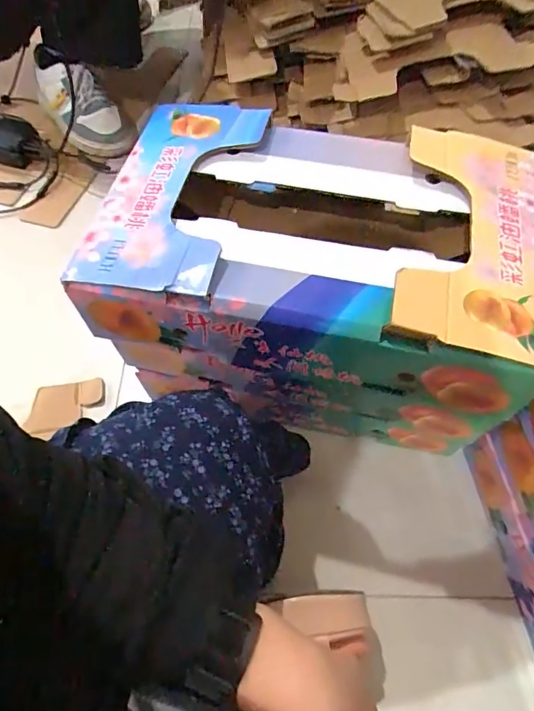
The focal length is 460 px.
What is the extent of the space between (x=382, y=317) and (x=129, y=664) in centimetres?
28.7

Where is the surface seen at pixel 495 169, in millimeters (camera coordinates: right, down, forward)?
(215, -177, 432)

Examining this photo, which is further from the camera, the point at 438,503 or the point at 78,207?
the point at 78,207

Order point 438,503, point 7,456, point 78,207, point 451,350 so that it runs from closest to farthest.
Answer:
point 7,456, point 451,350, point 438,503, point 78,207

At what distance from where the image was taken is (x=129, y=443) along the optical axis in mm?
382

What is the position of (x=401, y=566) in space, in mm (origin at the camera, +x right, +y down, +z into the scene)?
(154, 240, 543)

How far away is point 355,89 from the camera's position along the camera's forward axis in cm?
67.1

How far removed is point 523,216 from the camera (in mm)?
403

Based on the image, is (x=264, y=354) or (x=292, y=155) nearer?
(x=264, y=354)

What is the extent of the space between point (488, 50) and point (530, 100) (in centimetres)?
10.7

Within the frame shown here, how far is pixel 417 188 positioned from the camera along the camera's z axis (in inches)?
17.06

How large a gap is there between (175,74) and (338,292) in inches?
38.72

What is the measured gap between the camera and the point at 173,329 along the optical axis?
41.3cm

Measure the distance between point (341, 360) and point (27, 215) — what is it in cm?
66.2

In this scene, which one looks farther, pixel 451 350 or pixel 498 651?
pixel 498 651

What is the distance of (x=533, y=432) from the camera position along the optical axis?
1.340ft

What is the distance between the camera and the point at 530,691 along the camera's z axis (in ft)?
1.635

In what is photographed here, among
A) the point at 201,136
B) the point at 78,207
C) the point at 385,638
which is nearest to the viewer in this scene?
the point at 201,136

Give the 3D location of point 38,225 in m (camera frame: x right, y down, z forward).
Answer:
(-0.394, -0.225, 0.784)

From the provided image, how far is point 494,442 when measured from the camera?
20.17 inches

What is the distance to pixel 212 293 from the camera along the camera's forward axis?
1.213ft

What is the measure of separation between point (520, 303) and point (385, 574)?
1.124ft

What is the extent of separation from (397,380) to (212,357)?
17.3 centimetres
